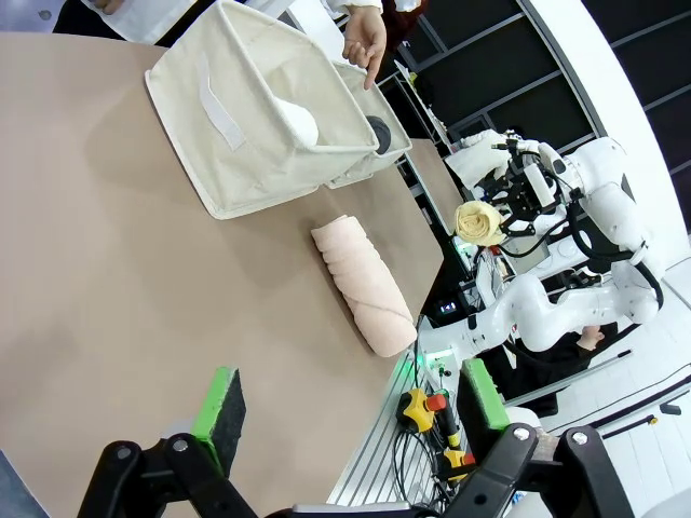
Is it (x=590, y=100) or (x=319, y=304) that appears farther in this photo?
(x=590, y=100)

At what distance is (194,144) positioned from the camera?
389mm

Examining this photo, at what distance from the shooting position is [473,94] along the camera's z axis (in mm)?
3968

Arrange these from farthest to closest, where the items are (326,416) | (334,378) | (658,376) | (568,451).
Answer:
(658,376) > (334,378) > (326,416) > (568,451)

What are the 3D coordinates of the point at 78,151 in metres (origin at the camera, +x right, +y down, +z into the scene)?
(-0.240, -0.102, 0.286)

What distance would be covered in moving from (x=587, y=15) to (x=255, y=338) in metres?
4.645

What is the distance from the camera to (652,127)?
10.322ft

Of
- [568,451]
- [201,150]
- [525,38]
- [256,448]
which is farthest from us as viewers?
[525,38]

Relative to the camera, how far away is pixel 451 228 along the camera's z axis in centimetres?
212.6

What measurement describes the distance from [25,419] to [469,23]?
15.501 ft

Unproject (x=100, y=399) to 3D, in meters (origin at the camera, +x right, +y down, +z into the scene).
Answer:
(-0.172, 0.095, 0.228)

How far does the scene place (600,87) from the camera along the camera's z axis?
3.250 m

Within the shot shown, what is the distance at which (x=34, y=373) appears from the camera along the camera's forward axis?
0.192 meters

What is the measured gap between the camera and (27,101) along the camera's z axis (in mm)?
245

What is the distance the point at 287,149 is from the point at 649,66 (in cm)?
467.9

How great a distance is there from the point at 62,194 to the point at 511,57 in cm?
454.6

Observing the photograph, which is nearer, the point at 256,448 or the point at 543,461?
the point at 543,461

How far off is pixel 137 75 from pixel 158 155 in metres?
0.122

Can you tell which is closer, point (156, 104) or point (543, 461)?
point (543, 461)

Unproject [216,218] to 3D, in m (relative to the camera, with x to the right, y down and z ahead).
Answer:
(-0.142, -0.051, 0.414)

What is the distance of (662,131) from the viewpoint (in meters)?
3.102

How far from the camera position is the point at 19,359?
18.7cm

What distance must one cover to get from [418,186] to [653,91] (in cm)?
340.0
